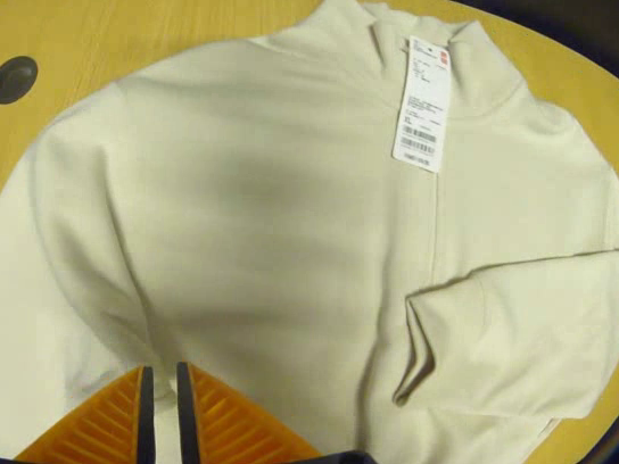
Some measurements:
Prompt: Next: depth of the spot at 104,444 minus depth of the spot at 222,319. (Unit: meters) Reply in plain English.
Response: Around -0.158 meters, I think.

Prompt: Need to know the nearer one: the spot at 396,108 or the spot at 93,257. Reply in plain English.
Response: That would be the spot at 93,257.

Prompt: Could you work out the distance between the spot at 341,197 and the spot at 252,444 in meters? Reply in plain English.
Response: Just about 0.193 meters.

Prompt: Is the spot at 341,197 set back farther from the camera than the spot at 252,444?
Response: yes

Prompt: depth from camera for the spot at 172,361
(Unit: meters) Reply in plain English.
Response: Looks like 0.217 meters.

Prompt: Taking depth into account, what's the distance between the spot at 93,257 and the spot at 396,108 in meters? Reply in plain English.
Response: About 0.247 meters apart.

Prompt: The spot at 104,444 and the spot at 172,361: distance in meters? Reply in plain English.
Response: approx 0.156 meters

